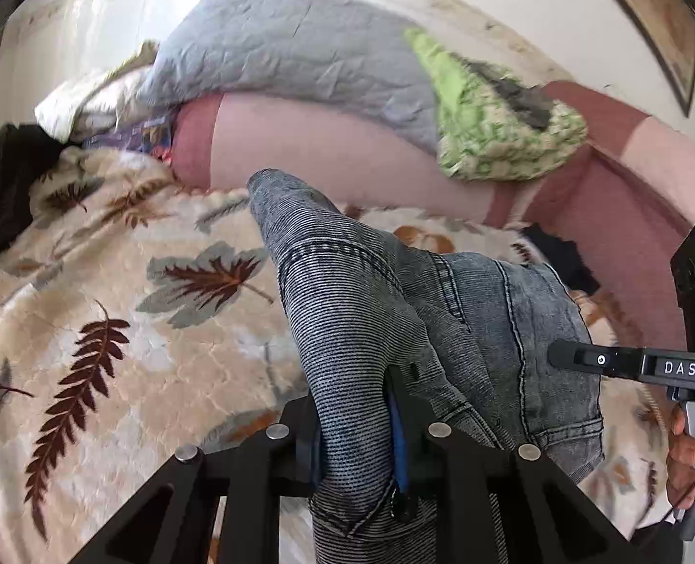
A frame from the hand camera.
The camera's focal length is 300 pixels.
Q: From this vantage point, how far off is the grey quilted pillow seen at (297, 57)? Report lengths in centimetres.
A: 39.9 cm
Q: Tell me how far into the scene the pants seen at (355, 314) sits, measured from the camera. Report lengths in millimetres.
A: 100 mm
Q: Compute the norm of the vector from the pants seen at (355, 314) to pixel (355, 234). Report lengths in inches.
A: 1.6 in
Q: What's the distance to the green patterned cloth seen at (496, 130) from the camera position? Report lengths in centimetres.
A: 43.9 cm
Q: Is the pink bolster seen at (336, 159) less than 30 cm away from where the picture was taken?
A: no
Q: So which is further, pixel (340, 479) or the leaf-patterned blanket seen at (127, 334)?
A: the leaf-patterned blanket seen at (127, 334)
